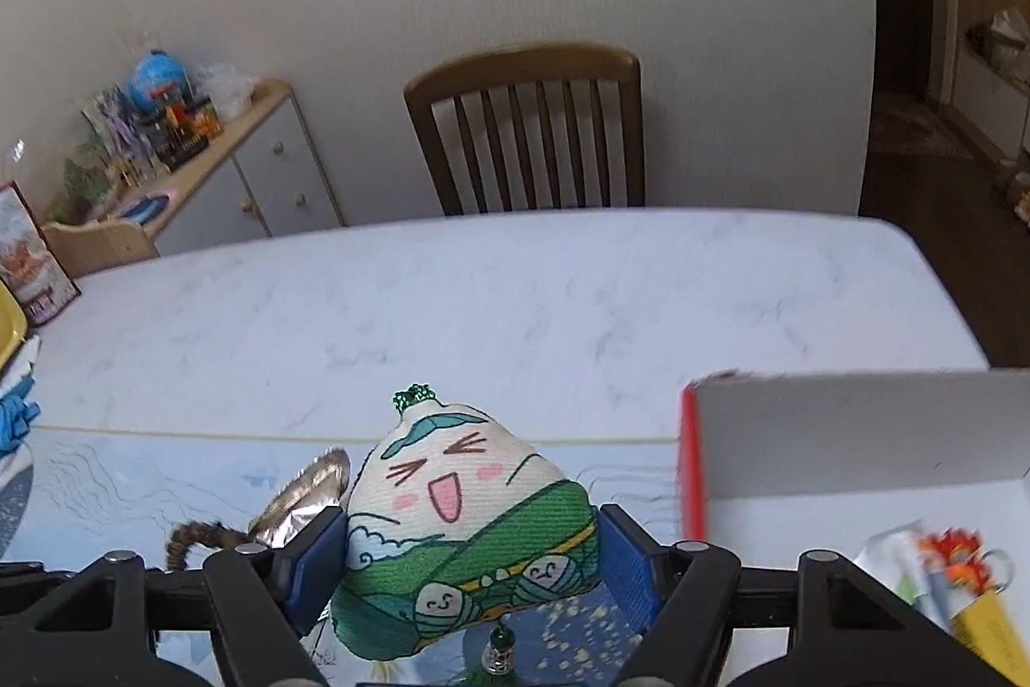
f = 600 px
Which way, left or right, should the blue cloth seen at (x=5, y=432) be dragged across the image to reach the smiling stuffed charm? Return JSON. -> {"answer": "right"}
If a person carried the smiling stuffed charm to the blue cloth seen at (x=5, y=432), would they be moving it farther from the camera or closer to the camera? Return JSON. -> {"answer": "farther"}
Would the smiling stuffed charm be narrow enough for fingers opened to 5 inches? Return JSON. -> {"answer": true}
